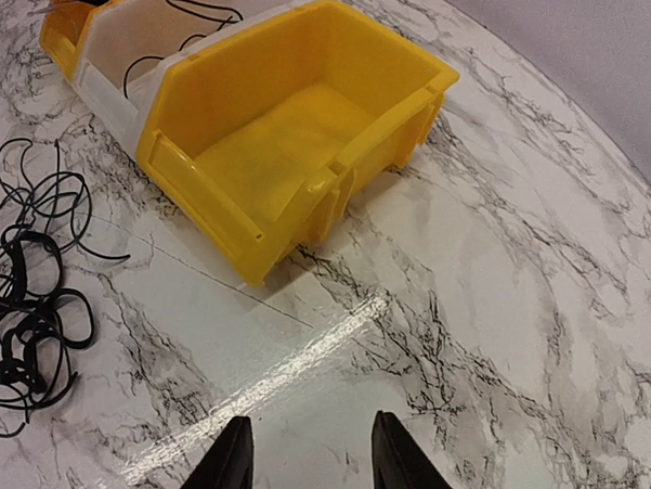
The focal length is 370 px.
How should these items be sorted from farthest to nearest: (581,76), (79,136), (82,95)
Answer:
(581,76) > (79,136) > (82,95)

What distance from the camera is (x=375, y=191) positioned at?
26.1 centimetres

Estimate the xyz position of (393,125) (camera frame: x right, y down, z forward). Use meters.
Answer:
(0.036, -0.062, 0.187)

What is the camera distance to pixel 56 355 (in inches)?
7.16

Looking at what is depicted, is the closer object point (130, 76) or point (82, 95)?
point (82, 95)

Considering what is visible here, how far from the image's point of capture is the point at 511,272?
0.809 feet

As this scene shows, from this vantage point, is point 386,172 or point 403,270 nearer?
point 403,270

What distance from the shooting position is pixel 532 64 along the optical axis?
385 millimetres

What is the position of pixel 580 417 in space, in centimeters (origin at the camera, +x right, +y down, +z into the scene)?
(18.2, 12.2, 20.4)

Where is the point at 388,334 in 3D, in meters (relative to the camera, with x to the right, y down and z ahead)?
(0.038, 0.053, 0.217)

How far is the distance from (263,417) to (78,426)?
11.2 centimetres

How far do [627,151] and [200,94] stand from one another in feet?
1.53

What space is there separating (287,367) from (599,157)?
37.9 centimetres

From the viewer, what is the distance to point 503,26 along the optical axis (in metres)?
0.41

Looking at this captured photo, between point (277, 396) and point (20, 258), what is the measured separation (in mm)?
182

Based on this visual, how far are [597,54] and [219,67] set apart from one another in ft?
1.39

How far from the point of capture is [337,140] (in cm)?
27.4

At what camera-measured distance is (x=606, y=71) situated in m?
0.33

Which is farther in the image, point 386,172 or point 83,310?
point 386,172

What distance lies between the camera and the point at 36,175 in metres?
0.23

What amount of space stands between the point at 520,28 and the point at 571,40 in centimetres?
7.3

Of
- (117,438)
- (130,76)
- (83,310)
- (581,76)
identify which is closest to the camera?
(117,438)

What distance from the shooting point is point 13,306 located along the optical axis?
6.41 inches
